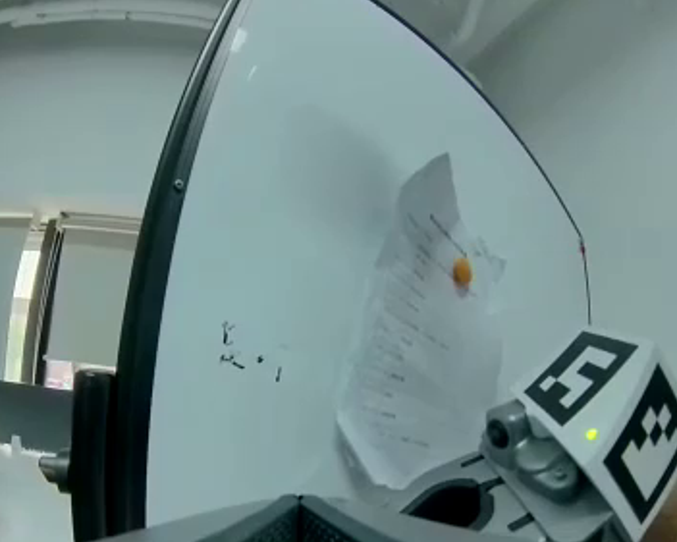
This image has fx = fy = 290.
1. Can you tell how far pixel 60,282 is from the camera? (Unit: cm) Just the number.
98.5
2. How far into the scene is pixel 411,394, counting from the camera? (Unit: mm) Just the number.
238
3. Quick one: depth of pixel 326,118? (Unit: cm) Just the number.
26.0
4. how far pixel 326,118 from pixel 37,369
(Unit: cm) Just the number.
149.7
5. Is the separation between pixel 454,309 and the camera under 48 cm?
Yep.
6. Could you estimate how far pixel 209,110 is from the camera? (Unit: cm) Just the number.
19.3
